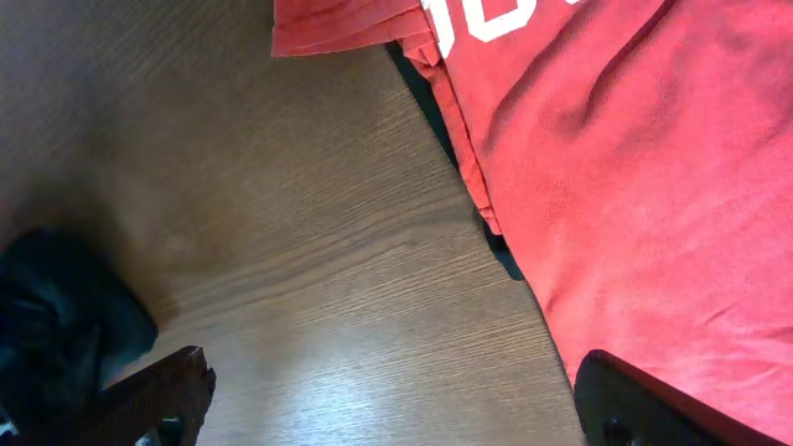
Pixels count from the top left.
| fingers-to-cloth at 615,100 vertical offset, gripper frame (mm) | 48 up |
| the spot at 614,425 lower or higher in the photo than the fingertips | lower |
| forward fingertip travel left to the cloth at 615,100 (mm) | 97 |
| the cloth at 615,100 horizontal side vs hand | right |
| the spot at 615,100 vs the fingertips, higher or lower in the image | higher |
